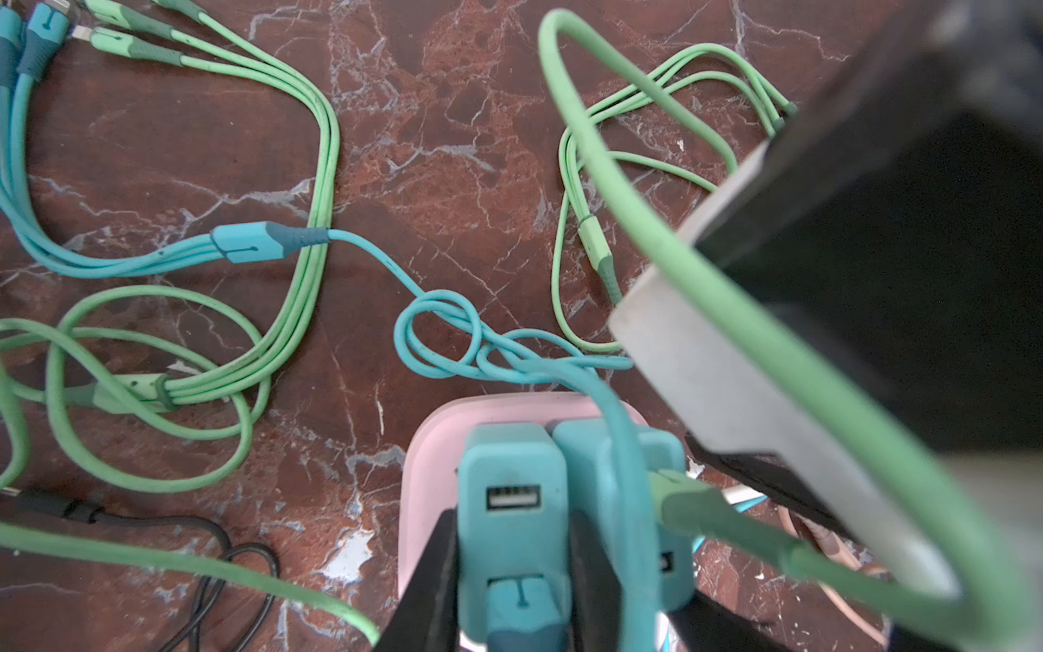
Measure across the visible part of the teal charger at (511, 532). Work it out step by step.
Actual span ≈ 2.5 cm
Edge pixels: (458, 534), (567, 531)
Apparent span = √((567 − 458)² + (534 − 531)²) = 109 px
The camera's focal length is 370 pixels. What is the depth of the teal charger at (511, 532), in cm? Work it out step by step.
Distance = focal length × actual span / apparent span = 370 × 2.5 / 109 = 8.5 cm
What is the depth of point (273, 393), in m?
0.15
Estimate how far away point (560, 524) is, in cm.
8.4
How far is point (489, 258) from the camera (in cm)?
18.0
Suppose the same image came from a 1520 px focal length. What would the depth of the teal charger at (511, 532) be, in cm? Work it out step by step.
Distance = focal length × actual span / apparent span = 1520 × 2.5 / 109 = 34.9 cm
